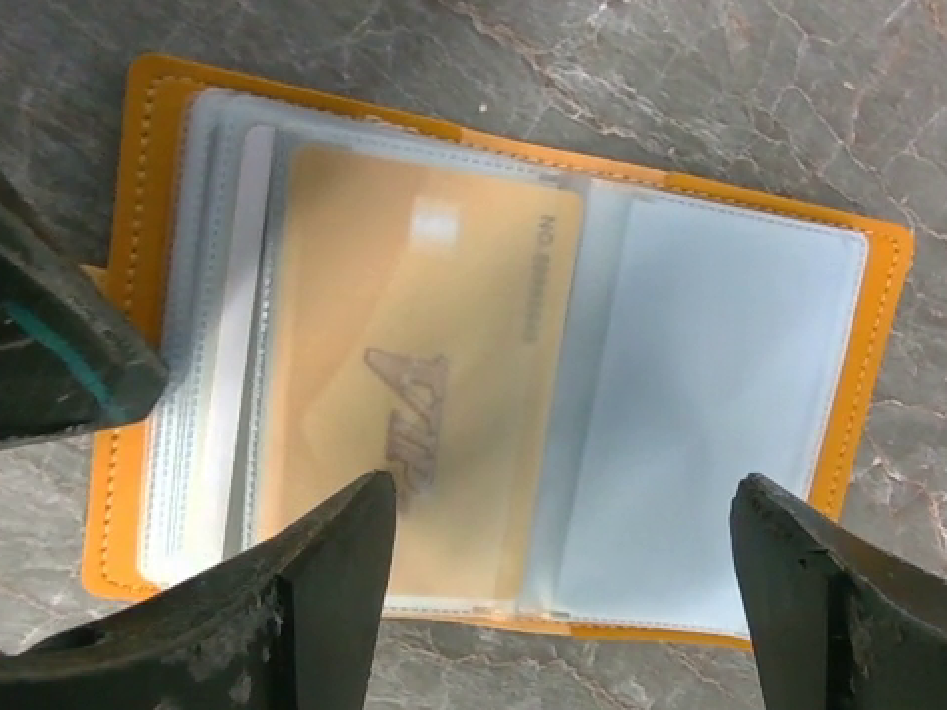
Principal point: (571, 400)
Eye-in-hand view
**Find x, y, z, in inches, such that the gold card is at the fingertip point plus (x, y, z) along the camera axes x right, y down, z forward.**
-1.1, -1.6, 0.1

